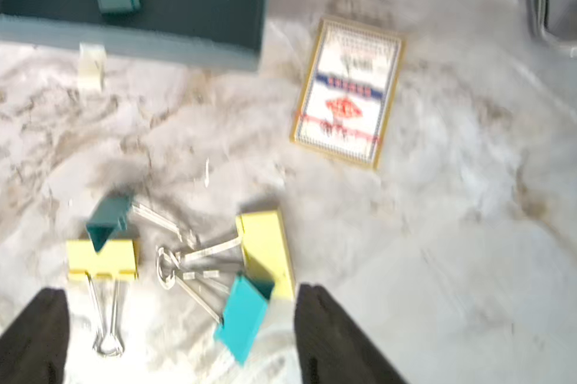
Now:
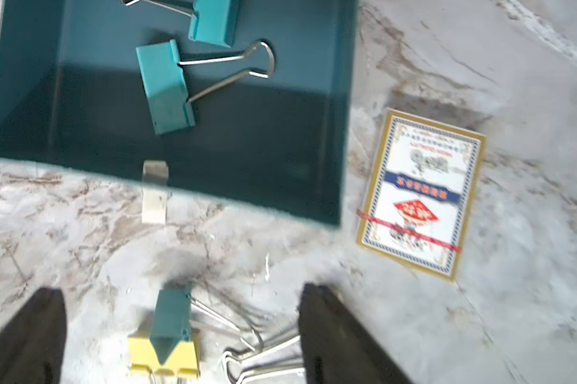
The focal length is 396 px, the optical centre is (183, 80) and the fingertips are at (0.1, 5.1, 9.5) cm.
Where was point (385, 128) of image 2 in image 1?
[318, 34]
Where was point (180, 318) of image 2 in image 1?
[117, 212]
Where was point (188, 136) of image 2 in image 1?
[132, 18]
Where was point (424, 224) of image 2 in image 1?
[350, 118]
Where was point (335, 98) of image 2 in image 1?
out of view
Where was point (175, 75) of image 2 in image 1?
out of view
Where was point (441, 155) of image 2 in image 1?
[367, 55]
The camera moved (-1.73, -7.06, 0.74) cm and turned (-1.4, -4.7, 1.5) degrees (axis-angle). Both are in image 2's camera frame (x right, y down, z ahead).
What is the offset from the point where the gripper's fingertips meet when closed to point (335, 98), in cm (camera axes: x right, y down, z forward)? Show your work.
Match in image 1: out of view, so can't triangulate
Depth ≈ 22.1 cm
Right of the camera = (x − centre x) × depth ÷ focal length = (335 − 183) × 22.1 ÷ 396 = 8.5 cm
Down from the camera = (y − centre y) × depth ÷ focal length = (98 − 80) × 22.1 ÷ 396 = 1.0 cm
Offset = (right, down, depth) − fingertips = (8.5, 1.0, 22.1) − (0.1, 5.1, 9.5) = (8.4, -4.1, 12.6) cm
Between the fingers? no
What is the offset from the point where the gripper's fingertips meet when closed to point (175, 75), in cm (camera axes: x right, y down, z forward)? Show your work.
Match in image 1: out of view, so can't triangulate
Depth ≈ 24.2 cm
Right of the camera = (x − centre x) × depth ÷ focal length = (175 − 183) × 24.2 ÷ 396 = -0.5 cm
Down from the camera = (y − centre y) × depth ÷ focal length = (75 − 80) × 24.2 ÷ 396 = -0.3 cm
Offset = (right, down, depth) − fingertips = (-0.5, -0.3, 24.2) − (0.1, 5.1, 9.5) = (-0.6, -5.4, 14.7) cm
Between the fingers? no
